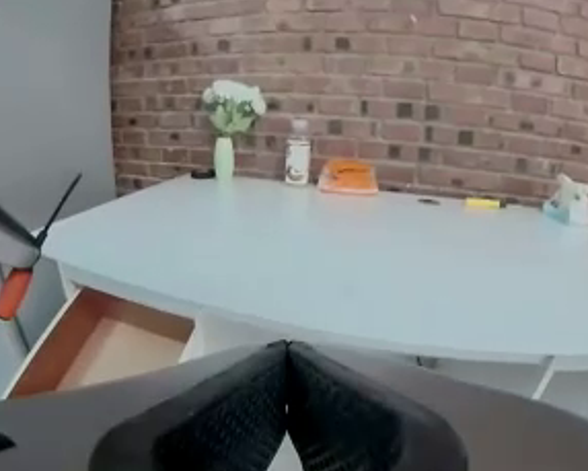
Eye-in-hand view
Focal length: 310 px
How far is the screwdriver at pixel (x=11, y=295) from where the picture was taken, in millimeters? 237 mm.
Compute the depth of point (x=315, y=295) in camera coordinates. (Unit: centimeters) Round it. 38 cm.
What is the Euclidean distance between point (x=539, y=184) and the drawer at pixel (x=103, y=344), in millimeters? 1170 mm.
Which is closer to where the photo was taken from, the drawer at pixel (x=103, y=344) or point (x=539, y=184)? The drawer at pixel (x=103, y=344).
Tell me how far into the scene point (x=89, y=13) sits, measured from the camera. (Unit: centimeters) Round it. 72 cm.
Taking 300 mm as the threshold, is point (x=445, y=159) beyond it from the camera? Yep.
